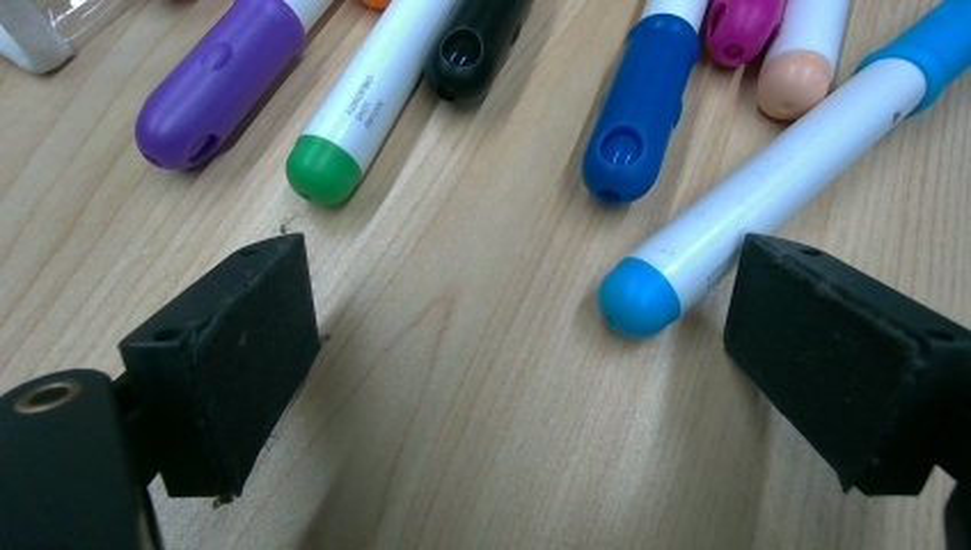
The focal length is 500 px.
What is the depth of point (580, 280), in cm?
10.5
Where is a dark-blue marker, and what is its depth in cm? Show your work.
Location: (642, 108)
Endpoints: (610, 85), (681, 111)
Span in pixels = sqrt((681 - 610)^2 + (111 - 85)^2) = 76 px
True span: about 1.6 cm
Distance = focal length * true span / span in pixels = 500 * 1.6 / 76 = 10.5 cm
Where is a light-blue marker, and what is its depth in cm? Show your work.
Location: (759, 193)
Endpoints: (773, 143), (814, 193)
Span in pixels = sqrt((814 - 773)^2 + (193 - 143)^2) = 65 px
True span: about 1.3 cm
Distance = focal length * true span / span in pixels = 500 * 1.3 / 65 = 10.0 cm
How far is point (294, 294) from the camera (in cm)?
7.8
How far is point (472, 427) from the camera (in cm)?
9.3
